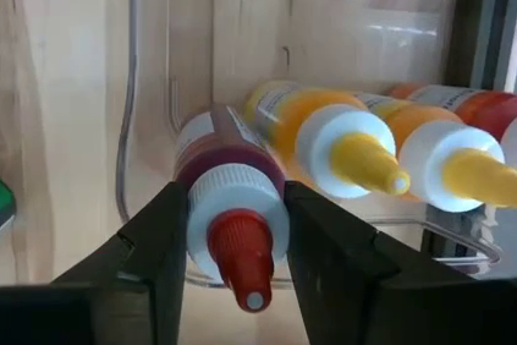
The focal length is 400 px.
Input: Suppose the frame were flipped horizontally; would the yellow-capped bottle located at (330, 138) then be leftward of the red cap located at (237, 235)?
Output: yes
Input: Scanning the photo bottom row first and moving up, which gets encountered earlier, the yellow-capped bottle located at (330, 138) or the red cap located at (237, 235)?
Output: the red cap
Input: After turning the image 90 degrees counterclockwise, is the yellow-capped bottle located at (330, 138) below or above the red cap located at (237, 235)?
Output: above
